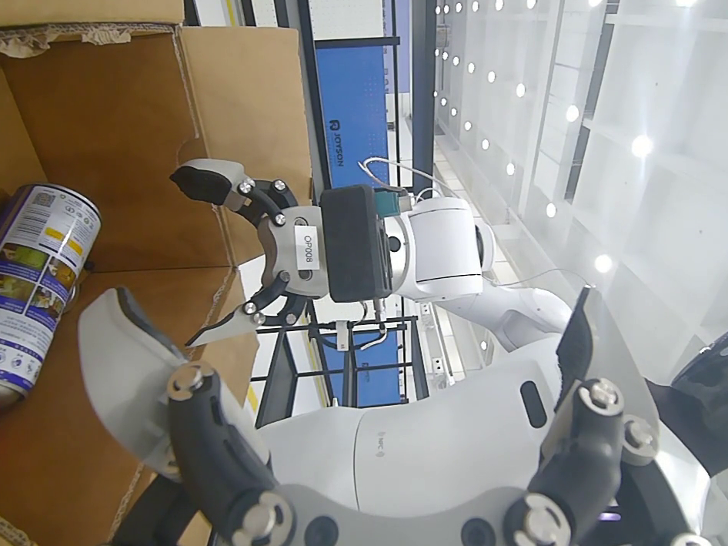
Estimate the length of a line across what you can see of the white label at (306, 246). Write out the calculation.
Physical span: about 3.4 cm
Edges: (305, 226), (308, 269)
Span in the image = sqrt((308 - 305)^2 + (269 - 226)^2) = 43 px
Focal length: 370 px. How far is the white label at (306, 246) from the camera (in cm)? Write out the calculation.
Distance from the camera = focal length * physical span / span in the image = 370 * 3.4 / 43 = 29.3 cm
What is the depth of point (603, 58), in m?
4.45
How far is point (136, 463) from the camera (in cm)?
21.4
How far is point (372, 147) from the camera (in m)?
3.11
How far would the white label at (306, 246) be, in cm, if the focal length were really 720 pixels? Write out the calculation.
Distance from the camera = focal length * physical span / span in the image = 720 * 3.4 / 43 = 56.9 cm
